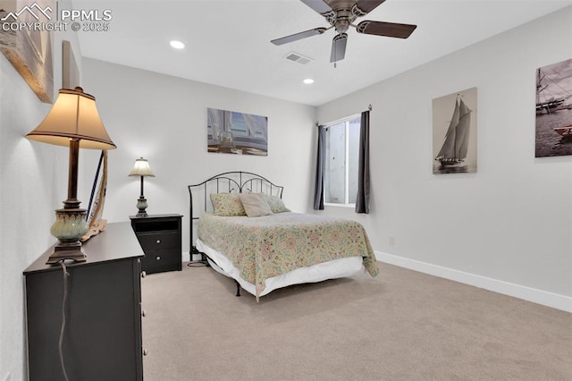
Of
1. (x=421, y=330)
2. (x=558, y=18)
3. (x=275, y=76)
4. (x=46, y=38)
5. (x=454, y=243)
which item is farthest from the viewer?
(x=275, y=76)

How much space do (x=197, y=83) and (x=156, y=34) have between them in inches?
49.4

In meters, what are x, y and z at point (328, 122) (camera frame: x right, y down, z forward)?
(0.81, -1.28, 5.06)

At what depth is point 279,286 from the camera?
254cm

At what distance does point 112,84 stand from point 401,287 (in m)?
4.34

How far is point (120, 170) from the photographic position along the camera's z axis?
355cm

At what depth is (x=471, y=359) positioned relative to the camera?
1.70 meters

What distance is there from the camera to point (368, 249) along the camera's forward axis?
305 cm

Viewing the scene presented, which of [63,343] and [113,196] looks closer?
[63,343]

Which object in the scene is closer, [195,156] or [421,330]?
[421,330]

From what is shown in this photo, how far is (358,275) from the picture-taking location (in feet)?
10.9

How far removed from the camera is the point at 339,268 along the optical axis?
114 inches

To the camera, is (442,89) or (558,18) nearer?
(558,18)

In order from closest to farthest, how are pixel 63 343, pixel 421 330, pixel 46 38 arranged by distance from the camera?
1. pixel 63 343
2. pixel 46 38
3. pixel 421 330

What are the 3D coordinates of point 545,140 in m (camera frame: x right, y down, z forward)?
(2.44, -0.47, 2.51)

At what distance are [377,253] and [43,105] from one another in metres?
4.08

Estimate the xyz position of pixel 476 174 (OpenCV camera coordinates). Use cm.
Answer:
(215, -18, 301)

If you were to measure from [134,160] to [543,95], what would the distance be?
15.3ft

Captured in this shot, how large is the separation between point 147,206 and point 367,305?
2.90 metres

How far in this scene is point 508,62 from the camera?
9.09 feet

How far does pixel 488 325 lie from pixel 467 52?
113 inches

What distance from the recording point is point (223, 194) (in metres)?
3.88

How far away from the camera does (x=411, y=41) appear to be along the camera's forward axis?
2.94 meters
